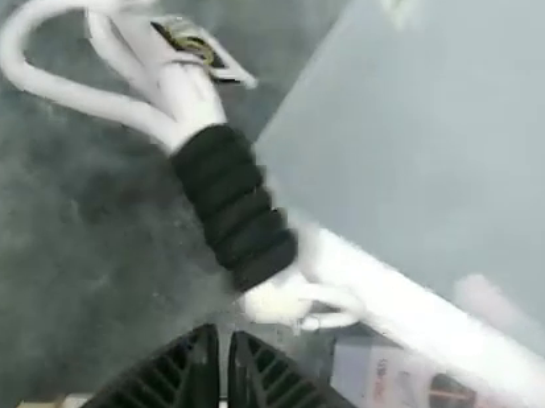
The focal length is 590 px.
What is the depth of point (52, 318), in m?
0.170
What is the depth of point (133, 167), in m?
0.172
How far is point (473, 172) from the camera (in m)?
0.169
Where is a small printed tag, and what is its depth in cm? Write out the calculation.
Location: (186, 37)
Edge pixels: (160, 17), (252, 87)
Apparent size = sqrt((252 - 160)^2 + (87 - 17)^2) = 116 px
Physical size: about 3.2 cm
Depth = focal length * physical size / apparent size = 590 * 3.2 / 116 = 16.3 cm
